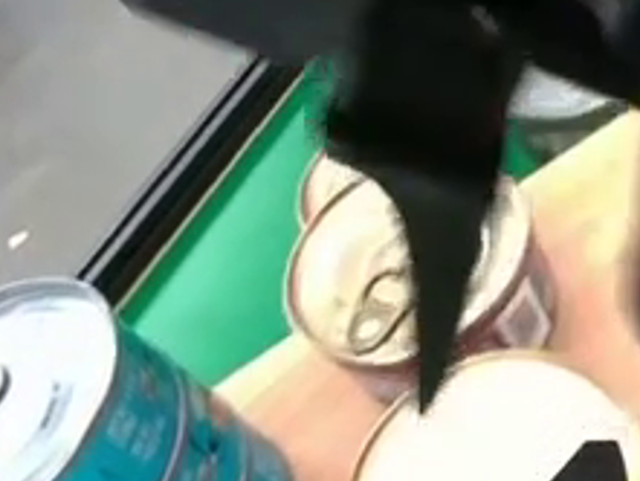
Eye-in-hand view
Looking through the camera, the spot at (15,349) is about 0.282 meters away.
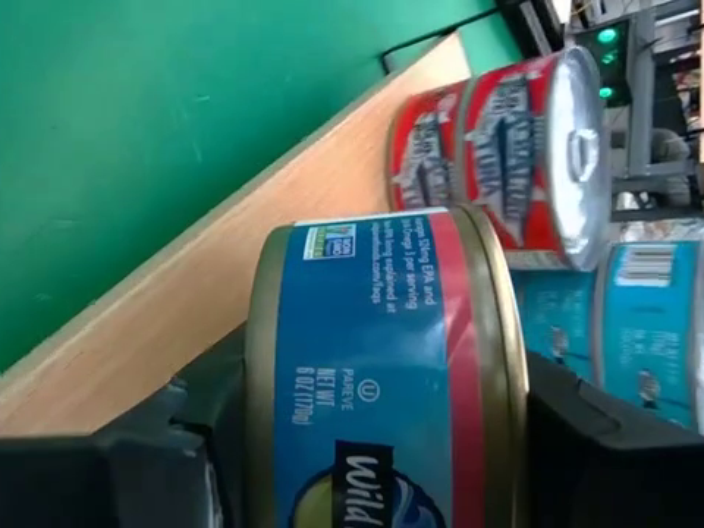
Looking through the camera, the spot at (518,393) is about 0.075 meters away.
